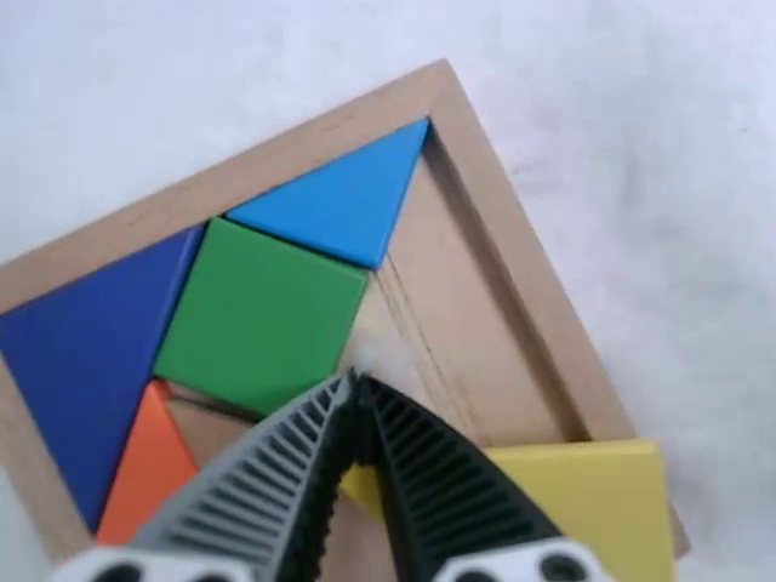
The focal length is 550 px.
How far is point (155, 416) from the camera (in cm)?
11.1
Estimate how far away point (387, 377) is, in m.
0.121
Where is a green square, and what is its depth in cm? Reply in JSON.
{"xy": [261, 314], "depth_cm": 11.3}
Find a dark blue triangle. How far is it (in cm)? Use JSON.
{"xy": [74, 353], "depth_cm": 11.1}
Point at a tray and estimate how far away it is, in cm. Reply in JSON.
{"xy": [517, 249], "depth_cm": 11.9}
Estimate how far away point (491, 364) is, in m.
0.121
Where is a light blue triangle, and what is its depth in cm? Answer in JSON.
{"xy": [340, 200], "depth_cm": 11.4}
